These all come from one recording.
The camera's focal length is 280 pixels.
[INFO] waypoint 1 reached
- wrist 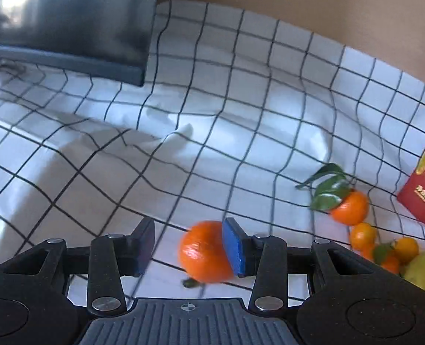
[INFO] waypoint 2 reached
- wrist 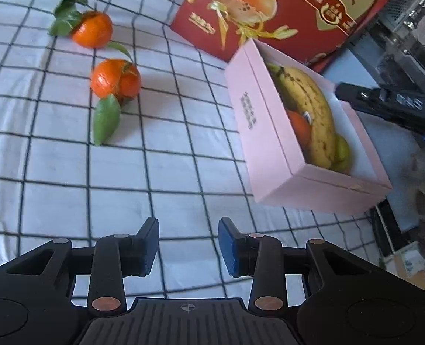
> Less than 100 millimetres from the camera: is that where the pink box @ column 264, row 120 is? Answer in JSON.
{"estimate": false}
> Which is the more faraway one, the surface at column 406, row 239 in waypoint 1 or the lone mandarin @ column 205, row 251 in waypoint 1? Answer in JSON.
{"estimate": "surface at column 406, row 239 in waypoint 1"}
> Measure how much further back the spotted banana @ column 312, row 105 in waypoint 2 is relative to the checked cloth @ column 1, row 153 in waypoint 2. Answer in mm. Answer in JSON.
{"estimate_mm": 135}
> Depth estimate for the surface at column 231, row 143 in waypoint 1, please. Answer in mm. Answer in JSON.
{"estimate_mm": 306}
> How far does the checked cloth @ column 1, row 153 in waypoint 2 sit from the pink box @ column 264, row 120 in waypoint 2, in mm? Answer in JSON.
{"estimate_mm": 233}
